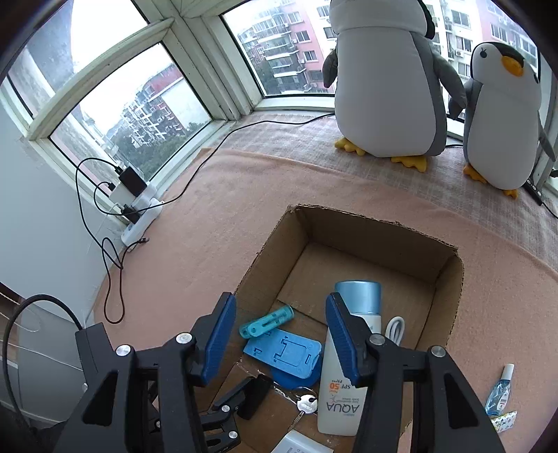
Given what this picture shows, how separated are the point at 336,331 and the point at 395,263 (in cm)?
13.0

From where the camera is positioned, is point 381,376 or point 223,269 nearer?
point 381,376

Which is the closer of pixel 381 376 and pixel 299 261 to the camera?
pixel 381 376

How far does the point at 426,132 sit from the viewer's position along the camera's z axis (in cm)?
20.7

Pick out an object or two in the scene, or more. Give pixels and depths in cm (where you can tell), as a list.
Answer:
- white sunscreen bottle (338, 408): 13.1 cm
- open cardboard box (378, 225): 16.6 cm
- blue phone stand (283, 352): 18.0 cm
- black cylinder (255, 394): 16.5 cm
- patterned packet (504, 420)
- small teal clip (267, 322): 19.6 cm

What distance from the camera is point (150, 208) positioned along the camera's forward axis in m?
0.396

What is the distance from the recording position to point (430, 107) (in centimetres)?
17.9

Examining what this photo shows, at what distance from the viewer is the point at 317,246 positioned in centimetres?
24.1

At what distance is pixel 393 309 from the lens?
0.177 meters

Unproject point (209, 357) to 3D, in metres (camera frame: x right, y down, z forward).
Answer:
(-0.027, 0.044, 0.070)

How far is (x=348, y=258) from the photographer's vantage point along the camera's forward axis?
0.221 m

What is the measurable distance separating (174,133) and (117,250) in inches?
13.05

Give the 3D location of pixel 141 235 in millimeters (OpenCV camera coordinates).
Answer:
(-303, -15, 400)

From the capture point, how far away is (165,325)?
0.268m

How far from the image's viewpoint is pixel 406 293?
0.588 feet

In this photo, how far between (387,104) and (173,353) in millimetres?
310

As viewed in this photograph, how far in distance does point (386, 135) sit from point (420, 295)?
0.688 ft

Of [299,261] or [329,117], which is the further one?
[329,117]
